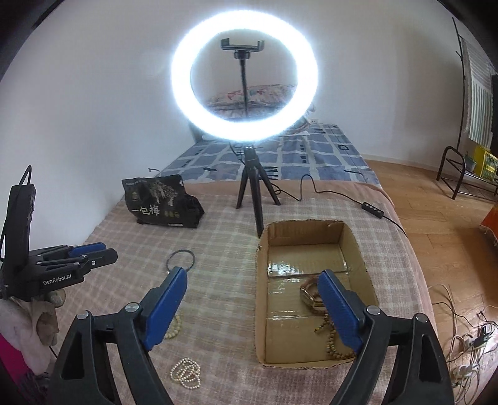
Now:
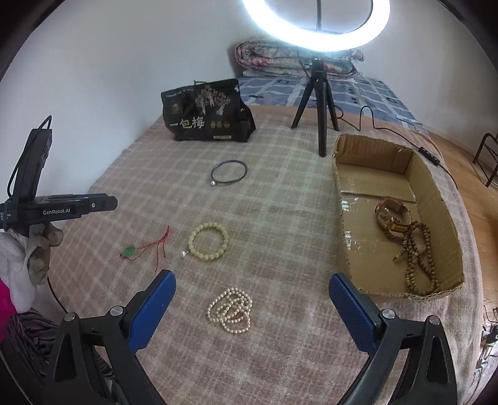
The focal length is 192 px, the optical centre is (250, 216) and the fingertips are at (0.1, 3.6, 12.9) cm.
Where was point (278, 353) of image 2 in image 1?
[222, 402]
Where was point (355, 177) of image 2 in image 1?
[286, 258]
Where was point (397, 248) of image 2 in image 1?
[320, 321]
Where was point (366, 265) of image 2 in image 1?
[287, 340]
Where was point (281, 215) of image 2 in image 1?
[220, 302]
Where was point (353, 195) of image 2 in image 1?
[281, 277]
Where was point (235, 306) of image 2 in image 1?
[189, 370]
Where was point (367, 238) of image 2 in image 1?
[290, 316]
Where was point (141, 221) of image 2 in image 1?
[115, 303]
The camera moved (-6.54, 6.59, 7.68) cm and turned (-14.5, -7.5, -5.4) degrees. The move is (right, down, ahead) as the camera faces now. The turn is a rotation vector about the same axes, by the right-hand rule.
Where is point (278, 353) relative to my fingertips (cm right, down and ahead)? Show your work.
Same point in image 1: (222, 402)
Lens distortion: too large to triangulate
Depth ≈ 16.3 cm
Right of the camera ≈ 2.9 cm
Down from the camera ≈ 14.4 cm
Offset = (right, down, depth) - fingertips = (2.9, 14.4, 16.3) - (0.1, 3.6, 12.9) = (2.8, 10.8, 3.4) cm
Between the fingers? no
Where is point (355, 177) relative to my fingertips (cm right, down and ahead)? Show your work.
Same point in image 1: (286, 258)
Lens distortion: too large to triangulate
Depth ≈ 29.0 cm
Right of the camera ≈ 18.1 cm
Down from the camera ≈ -6.8 cm
Offset = (right, down, depth) - fingertips = (18.1, -6.8, 29.0) - (0.1, 3.6, 12.9) = (18.0, -10.4, 16.1) cm
Between the fingers? no
